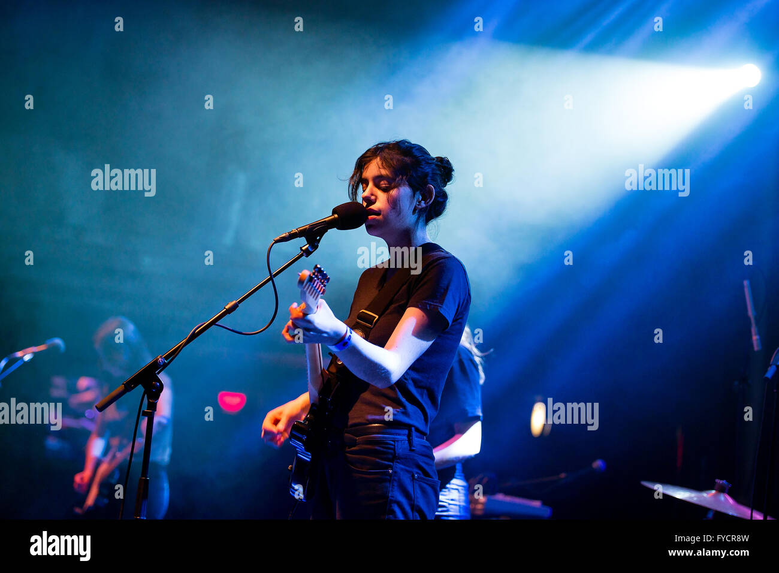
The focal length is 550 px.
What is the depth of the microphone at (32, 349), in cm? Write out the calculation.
Edge pixels: (7, 356), (65, 348)
Physical span across the line of sight ~ 38.3 cm
Span in pixels = sqrt((65 - 7)**2 + (356 - 348)**2) = 59 px
Depth = focal length * physical span / span in pixels = 550 * 38.3 / 59 = 357.0 cm
